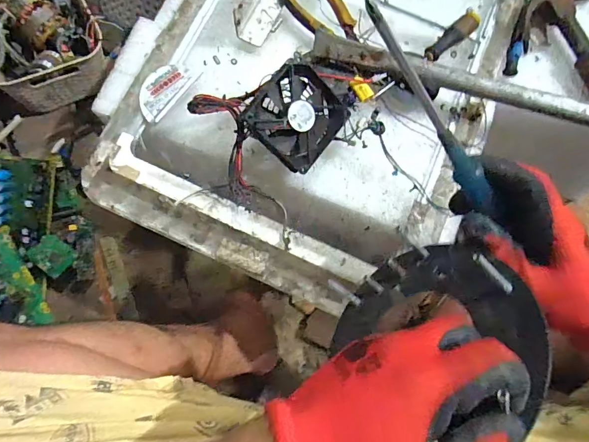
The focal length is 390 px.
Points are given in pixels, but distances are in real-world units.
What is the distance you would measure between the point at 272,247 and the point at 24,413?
0.24m

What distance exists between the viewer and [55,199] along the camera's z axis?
70.3cm

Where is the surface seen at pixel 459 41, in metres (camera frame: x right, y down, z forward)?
(0.205, -0.225, 0.469)

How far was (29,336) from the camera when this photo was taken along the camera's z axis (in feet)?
1.10

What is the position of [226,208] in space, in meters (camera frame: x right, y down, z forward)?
(-0.077, -0.016, 0.440)

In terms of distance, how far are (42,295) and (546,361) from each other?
2.495 feet

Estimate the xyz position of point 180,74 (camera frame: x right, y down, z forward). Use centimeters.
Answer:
(-13.8, -17.8, 45.3)

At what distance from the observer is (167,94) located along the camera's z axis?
45.0cm

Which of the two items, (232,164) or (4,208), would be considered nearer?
(232,164)

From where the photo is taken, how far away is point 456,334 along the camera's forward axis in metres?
0.24

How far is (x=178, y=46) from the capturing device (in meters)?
0.46

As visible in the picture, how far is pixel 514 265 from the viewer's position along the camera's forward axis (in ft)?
0.98

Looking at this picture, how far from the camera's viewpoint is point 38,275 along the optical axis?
710mm

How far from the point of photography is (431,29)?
484 millimetres

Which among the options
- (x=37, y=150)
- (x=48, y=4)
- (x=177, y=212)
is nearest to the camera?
(x=177, y=212)

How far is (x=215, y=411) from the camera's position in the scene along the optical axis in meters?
0.35

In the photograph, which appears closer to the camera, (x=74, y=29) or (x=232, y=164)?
(x=232, y=164)

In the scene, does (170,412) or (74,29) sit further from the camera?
(74,29)

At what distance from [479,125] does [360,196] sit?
0.17m

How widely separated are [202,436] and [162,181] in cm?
25.2

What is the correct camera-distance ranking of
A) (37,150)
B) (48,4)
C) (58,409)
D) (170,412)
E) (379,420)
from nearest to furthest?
(379,420) < (58,409) < (170,412) < (48,4) < (37,150)

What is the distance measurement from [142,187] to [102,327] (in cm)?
15.1

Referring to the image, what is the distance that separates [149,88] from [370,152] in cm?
27.3
